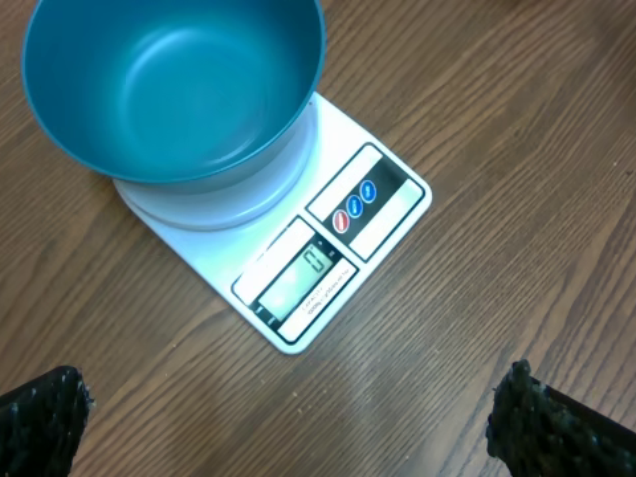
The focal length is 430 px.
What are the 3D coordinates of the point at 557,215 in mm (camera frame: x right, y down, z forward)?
(171, -17, 315)

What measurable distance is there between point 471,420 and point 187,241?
21.6 cm

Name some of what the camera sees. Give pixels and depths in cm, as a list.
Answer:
- bowl (175, 88): 28.8 cm
- scale (309, 259): 28.4 cm

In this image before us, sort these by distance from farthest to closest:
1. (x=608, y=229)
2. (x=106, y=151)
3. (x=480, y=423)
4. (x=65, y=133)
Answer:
(x=608, y=229) → (x=480, y=423) → (x=106, y=151) → (x=65, y=133)

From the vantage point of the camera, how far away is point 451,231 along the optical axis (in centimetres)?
31.0

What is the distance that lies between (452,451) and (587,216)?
18.9 cm

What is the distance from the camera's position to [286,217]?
0.942ft

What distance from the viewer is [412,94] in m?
0.339

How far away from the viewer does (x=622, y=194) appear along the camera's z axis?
320mm

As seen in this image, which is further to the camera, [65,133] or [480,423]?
[480,423]

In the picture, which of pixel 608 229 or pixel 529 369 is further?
pixel 608 229

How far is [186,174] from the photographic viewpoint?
0.277 metres

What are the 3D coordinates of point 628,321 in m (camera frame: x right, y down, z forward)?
(0.208, 0.056, 0.297)

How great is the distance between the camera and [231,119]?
11.33 inches

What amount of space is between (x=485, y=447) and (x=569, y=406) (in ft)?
0.759

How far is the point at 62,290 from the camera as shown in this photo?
0.294m

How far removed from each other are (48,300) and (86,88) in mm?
148

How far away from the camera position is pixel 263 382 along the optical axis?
28.1 centimetres
